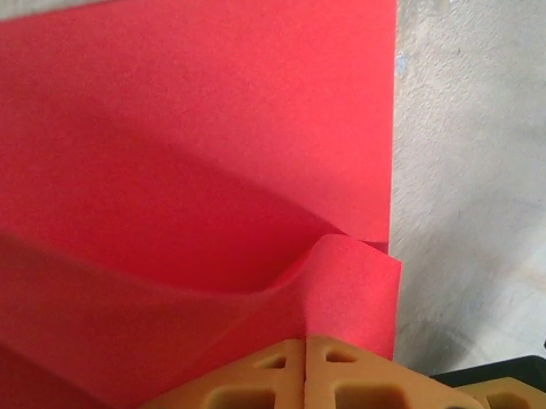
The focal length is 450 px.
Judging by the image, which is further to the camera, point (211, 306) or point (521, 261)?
point (521, 261)

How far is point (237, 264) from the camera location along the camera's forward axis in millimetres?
75

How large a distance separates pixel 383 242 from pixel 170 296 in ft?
0.173

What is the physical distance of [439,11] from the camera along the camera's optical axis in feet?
0.294

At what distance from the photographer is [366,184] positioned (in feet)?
0.296

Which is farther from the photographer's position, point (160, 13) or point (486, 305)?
point (486, 305)

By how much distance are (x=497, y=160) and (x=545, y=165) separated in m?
0.056

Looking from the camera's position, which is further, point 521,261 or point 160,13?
point 521,261

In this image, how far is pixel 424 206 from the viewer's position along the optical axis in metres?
0.113

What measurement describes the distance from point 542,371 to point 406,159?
81 millimetres

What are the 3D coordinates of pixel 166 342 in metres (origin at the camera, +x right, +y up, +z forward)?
(-0.016, -0.021, 0.070)

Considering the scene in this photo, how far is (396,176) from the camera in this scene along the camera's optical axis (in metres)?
0.099

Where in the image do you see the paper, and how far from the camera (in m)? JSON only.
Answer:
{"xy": [167, 128], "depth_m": 0.058}

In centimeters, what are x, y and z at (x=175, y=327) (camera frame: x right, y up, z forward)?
(-1.5, -1.9, 7.1)

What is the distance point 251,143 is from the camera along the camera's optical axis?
0.068 metres

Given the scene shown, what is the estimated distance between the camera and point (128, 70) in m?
0.052

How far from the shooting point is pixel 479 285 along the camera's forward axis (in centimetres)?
16.5

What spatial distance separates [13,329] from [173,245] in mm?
22
